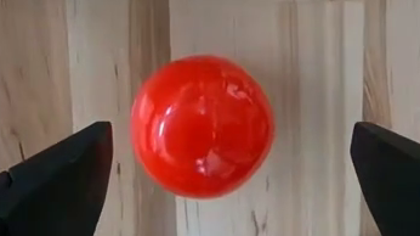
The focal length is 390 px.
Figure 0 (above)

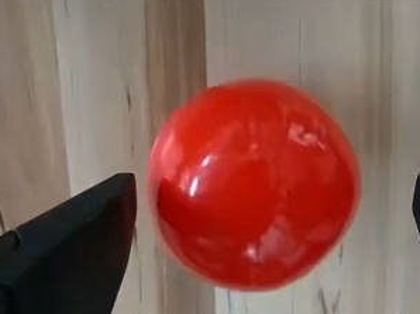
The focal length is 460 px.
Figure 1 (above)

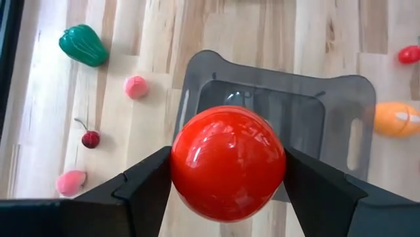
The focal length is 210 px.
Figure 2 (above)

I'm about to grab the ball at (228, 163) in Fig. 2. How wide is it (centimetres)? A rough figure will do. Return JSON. {"result_cm": 5}
